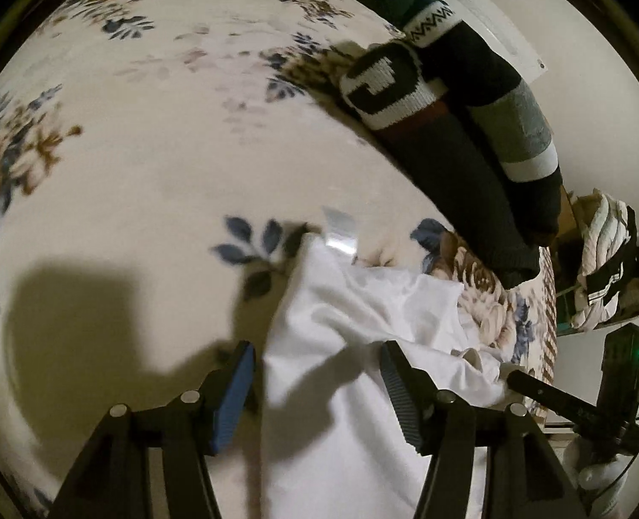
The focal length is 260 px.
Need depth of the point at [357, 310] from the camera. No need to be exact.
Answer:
13 centimetres
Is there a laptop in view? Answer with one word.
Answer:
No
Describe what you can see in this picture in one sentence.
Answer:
Black gripper fingers reach toward a white cloth on a cream, floral-patterned bedspread, with dark knitted items with grey and white patterns lying nearby and another robotic gripper at the right.
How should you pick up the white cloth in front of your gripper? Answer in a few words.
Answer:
Pinch a fold and lift gently.
